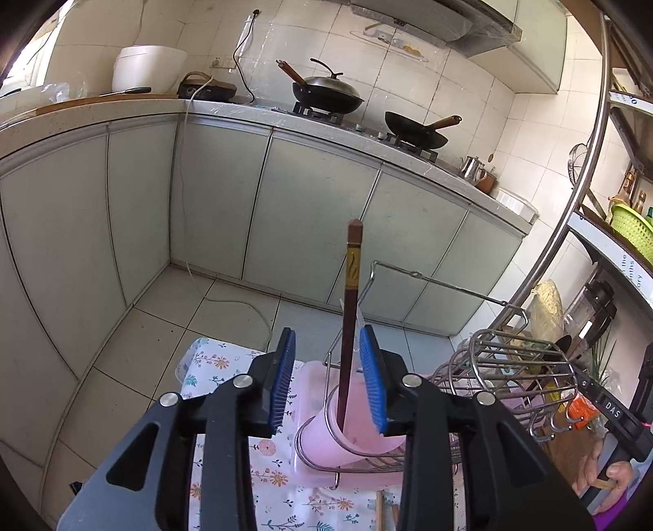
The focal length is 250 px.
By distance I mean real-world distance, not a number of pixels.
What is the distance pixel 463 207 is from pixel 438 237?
0.163 m

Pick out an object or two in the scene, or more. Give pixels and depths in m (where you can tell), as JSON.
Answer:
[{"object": "brown chopstick", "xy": [350, 310], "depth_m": 0.120}, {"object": "wire rack", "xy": [518, 360]}, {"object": "floral tablecloth", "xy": [216, 363], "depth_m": 0.298}, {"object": "pink cup", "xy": [363, 439], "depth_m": 0.137}]

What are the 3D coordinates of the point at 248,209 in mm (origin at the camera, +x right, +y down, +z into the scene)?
(-297, -225, 897)

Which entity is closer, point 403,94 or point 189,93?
point 189,93

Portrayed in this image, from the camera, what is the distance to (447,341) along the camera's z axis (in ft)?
4.173

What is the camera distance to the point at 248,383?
79mm

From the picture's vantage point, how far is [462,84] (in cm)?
99.4

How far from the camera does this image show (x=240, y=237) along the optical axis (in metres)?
0.962

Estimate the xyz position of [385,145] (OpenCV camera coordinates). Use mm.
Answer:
(192, -413, 750)

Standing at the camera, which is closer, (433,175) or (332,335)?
(433,175)

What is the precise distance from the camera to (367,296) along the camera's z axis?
3.651ft

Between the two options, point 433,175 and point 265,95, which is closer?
point 433,175

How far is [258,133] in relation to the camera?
0.740 meters

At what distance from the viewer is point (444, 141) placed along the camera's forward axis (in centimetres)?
92.0

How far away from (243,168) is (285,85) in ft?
2.237

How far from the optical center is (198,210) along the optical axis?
2.932ft

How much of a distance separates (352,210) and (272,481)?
0.840 meters

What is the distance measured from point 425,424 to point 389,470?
0.248 meters
